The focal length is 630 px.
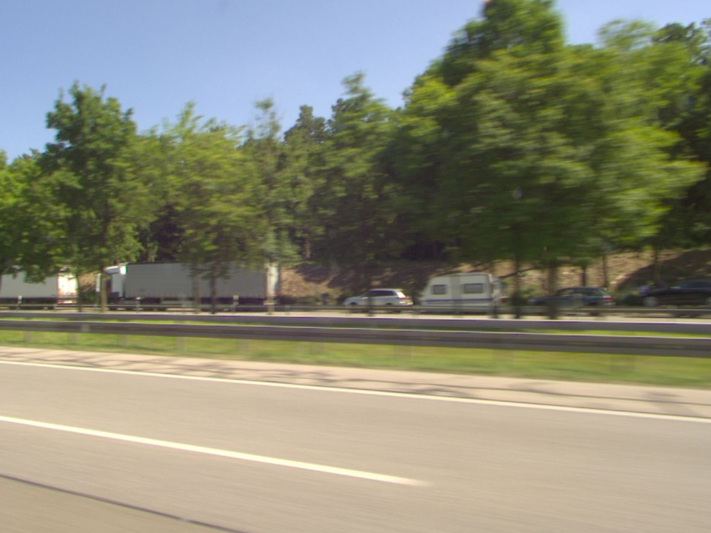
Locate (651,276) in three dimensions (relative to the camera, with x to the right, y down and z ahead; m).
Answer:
(19.54, 0.73, 45.00)

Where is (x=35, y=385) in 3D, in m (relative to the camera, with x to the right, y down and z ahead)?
(-5.21, 1.85, 9.75)

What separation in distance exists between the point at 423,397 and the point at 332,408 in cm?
159

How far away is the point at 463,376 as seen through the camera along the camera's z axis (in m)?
11.6

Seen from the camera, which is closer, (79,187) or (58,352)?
(58,352)

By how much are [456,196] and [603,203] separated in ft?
14.3

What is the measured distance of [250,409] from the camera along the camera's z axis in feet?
25.9

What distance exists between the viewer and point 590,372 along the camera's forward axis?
11535 mm

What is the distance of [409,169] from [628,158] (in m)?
6.80

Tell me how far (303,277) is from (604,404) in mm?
54446

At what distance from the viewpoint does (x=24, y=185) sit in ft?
120

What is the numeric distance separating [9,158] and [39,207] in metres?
8.69

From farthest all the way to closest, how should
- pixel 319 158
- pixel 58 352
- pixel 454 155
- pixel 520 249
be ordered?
pixel 319 158 > pixel 454 155 > pixel 520 249 > pixel 58 352

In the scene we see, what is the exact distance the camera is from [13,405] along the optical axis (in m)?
7.82

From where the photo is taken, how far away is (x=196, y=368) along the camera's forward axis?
1230cm

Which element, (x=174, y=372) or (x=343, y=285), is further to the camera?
(x=343, y=285)

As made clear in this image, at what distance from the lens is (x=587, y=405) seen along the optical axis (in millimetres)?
8794

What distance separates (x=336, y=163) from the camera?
82.5ft

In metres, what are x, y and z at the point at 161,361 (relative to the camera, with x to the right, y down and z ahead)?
(-4.25, 2.00, 13.40)

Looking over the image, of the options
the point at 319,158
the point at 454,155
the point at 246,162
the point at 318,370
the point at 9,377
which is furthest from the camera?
the point at 246,162

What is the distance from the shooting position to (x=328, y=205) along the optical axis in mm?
25174

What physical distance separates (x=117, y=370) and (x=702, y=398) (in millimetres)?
9652

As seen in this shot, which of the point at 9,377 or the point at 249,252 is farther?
the point at 249,252
